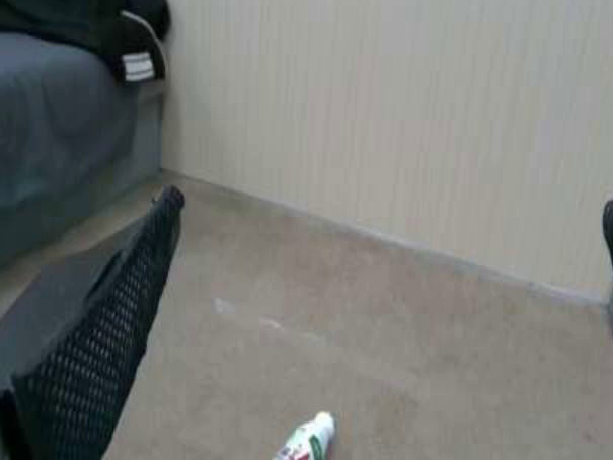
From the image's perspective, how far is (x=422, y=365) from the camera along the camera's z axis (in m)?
0.895

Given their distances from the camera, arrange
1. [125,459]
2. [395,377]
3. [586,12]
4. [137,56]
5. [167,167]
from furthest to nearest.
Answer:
[167,167]
[137,56]
[586,12]
[395,377]
[125,459]

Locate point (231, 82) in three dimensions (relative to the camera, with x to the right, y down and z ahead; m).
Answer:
(-0.187, -0.283, 1.308)

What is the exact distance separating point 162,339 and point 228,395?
0.551 ft

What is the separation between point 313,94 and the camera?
124.3cm

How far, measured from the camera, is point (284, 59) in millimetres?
1247

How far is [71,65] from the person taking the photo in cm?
103.4

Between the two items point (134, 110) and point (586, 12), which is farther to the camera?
point (134, 110)

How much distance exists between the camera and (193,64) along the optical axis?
1.334 meters

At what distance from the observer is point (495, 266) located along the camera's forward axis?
3.912ft

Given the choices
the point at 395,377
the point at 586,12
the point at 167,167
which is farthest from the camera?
the point at 167,167

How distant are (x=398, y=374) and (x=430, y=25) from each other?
60.1 cm

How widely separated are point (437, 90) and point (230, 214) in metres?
0.554

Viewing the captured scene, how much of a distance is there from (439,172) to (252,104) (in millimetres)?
491

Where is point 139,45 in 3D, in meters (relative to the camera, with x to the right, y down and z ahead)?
(-0.386, -0.325, 1.213)

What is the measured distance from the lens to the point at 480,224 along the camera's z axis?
1.180 meters

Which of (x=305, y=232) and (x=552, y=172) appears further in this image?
(x=305, y=232)

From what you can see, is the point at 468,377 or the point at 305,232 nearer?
the point at 468,377

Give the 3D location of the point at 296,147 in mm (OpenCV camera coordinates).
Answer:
(-22, -158, 1294)

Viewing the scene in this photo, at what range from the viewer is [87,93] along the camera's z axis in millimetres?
1062

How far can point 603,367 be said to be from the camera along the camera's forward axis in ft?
3.076

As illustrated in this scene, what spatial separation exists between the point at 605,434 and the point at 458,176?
0.535 metres

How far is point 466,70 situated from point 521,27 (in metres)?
0.134
